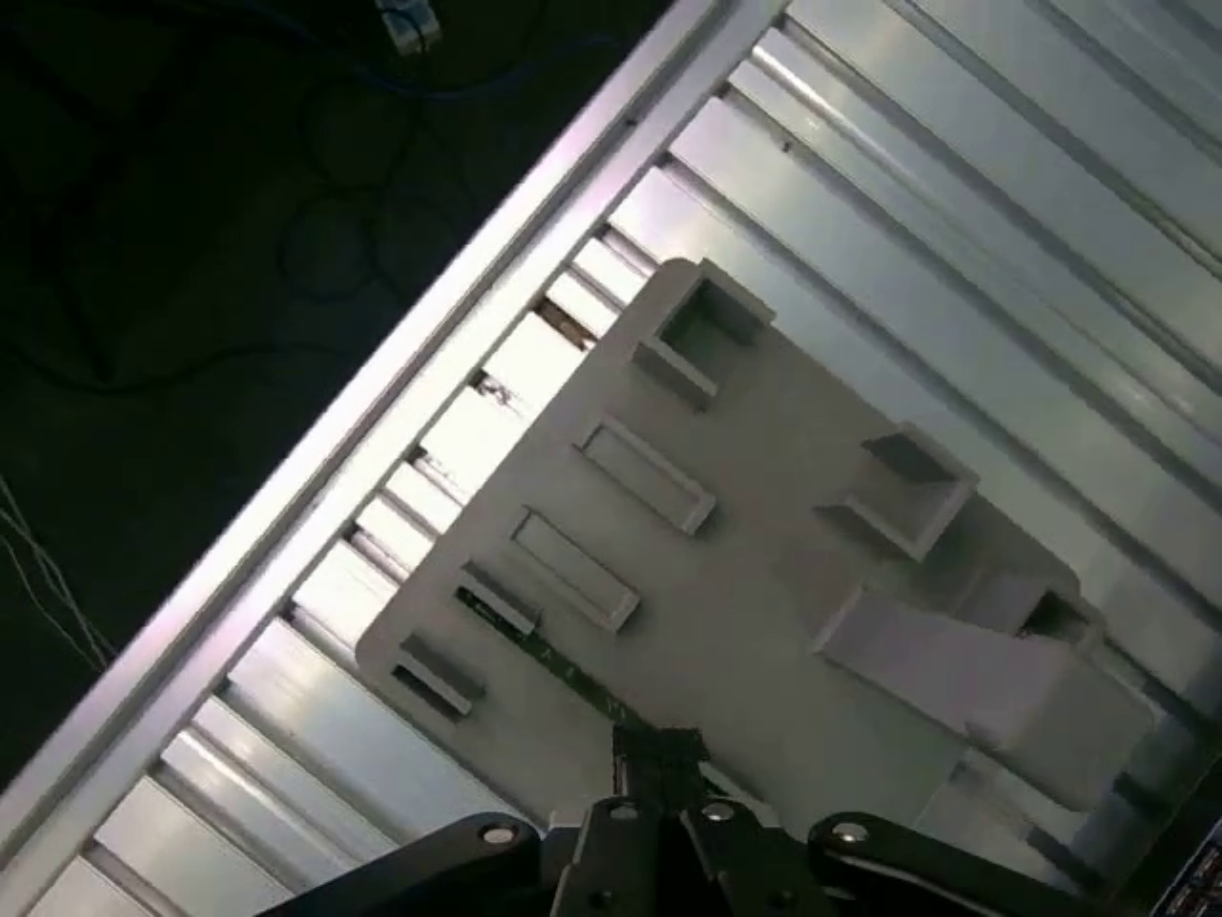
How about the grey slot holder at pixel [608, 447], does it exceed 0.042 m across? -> No.
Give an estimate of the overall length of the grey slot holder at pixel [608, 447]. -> 0.055 m.
